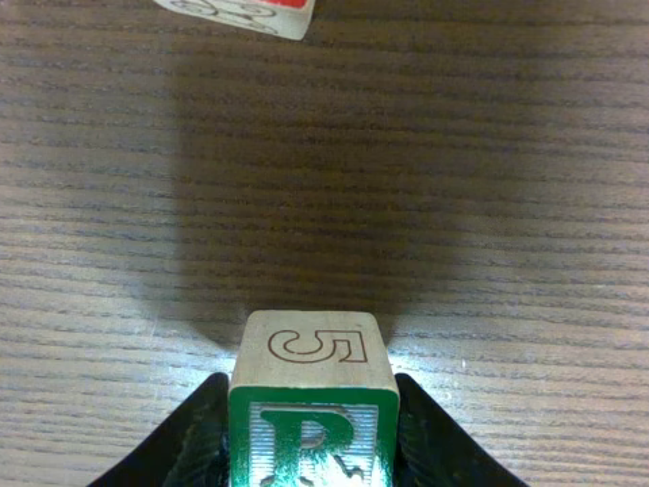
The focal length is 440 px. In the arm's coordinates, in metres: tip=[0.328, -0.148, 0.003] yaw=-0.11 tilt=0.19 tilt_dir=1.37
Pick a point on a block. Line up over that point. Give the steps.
Block: pixel (315, 397)
Spot straight below the gripper: (300, 400)
Gap right in the picture ~ 0.002 m
Gap up in the picture ~ 0.014 m
Picture right, in the arm's axes = (cos(yaw), sin(yaw)) = (cos(-0.11), sin(-0.11)) = (0.994, -0.110)
Picture up, in the arm's axes = (-sin(yaw), cos(yaw)) = (0.110, 0.994)
Move = gap right * picture right + gap up * picture up = 0.002 * (0.994, -0.110) + 0.014 * (0.110, 0.994) = (0.004, 0.014) m
Target = tip + move = (0.328, -0.148) + (0.004, 0.014) = (0.332, -0.134) m
Length of the move = sqrt(0.004**2 + 0.014**2) = 0.015 m
Lined up before the move (within 0.02 m)? 0.015 < 0.02, so yes
